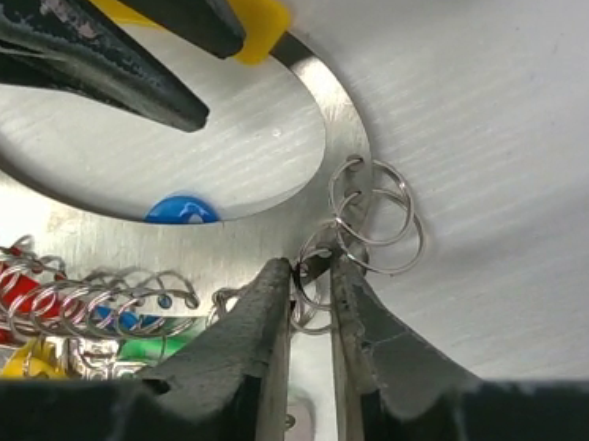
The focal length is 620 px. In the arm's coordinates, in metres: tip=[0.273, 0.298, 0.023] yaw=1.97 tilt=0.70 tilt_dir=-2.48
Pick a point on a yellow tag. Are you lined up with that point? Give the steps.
Yellow tag: pixel (264, 16)
Where the gripper would land if it went straight down: (320, 256)
Offset right in the picture ≈ -0.014 m
Offset up in the picture ≈ 0.060 m
Picture right, in the arm's axes = (cos(yaw), sin(yaw)) = (cos(1.97), sin(1.97)) = (-0.389, 0.921)
Picture up, in the arm's axes = (-sin(yaw), cos(yaw)) = (-0.921, -0.389)
Move = offset right · picture right + offset up · picture up = -0.014 · (-0.389, 0.921) + 0.060 · (-0.921, -0.389) = (-0.050, -0.036) m
Goal = tip + move = (0.273, 0.298) + (-0.050, -0.036) = (0.223, 0.262) m
Length of the move = √((-0.050)² + (-0.036)²) = 0.062 m
Lined up (within 0.02 m)? 0.062 ≥ 0.02, so no
